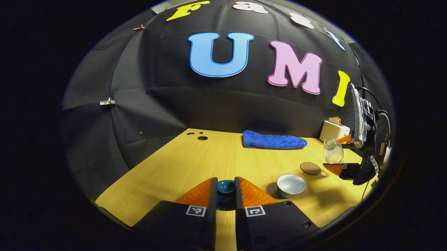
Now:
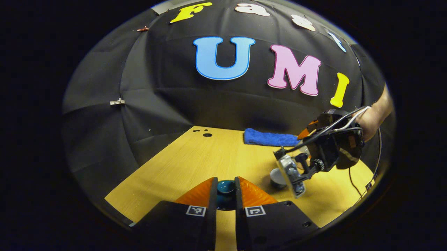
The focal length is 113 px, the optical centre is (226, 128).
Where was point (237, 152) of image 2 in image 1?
[236, 155]
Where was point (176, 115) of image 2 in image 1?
[169, 117]
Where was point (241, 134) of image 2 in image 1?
[240, 137]
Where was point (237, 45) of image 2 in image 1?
[234, 41]
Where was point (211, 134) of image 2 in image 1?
[206, 137]
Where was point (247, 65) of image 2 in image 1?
[246, 61]
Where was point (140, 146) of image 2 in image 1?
[130, 150]
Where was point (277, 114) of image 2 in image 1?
[278, 114]
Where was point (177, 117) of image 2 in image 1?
[170, 119]
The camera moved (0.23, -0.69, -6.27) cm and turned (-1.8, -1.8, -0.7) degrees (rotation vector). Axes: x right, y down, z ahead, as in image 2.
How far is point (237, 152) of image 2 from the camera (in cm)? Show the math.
Same point in image 1: (236, 155)
Lens distortion: too large to triangulate
Depth by eye: about 50.5 cm
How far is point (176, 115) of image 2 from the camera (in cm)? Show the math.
Same point in image 1: (169, 117)
Lens distortion: too large to triangulate
Depth by eye: about 75.2 cm
